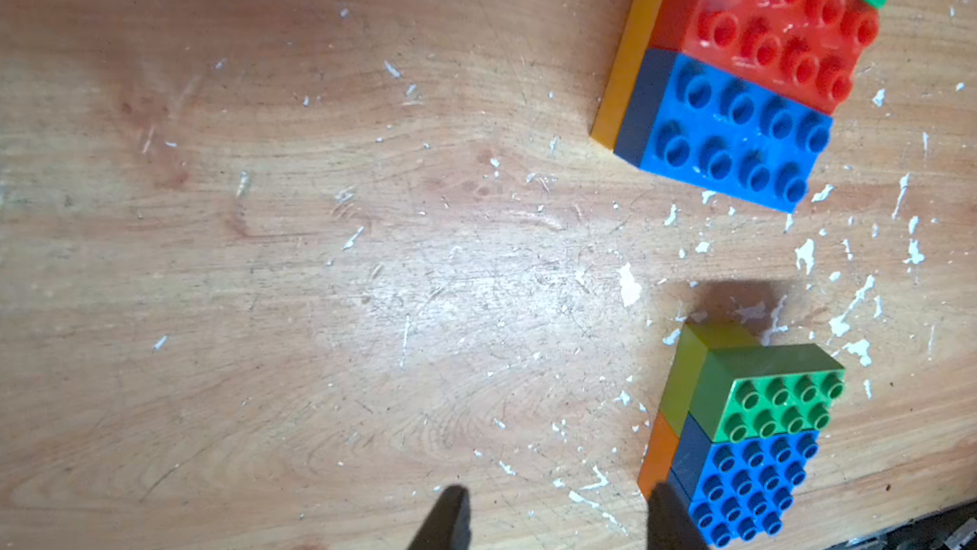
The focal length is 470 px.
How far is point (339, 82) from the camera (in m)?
0.14
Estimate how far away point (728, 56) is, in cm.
13.5
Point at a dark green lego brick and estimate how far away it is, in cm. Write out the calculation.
Position in the image: (769, 391)
Endpoints: (692, 400), (844, 381)
Size in the image = sqrt((844 - 692)^2 + (400 - 381)^2) = 153 px
Physical size ≈ 6.7 cm
Distance = focal length * physical size / size in the image = 470 * 6.7 / 153 = 20.6 cm
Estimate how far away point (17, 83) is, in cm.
11.7
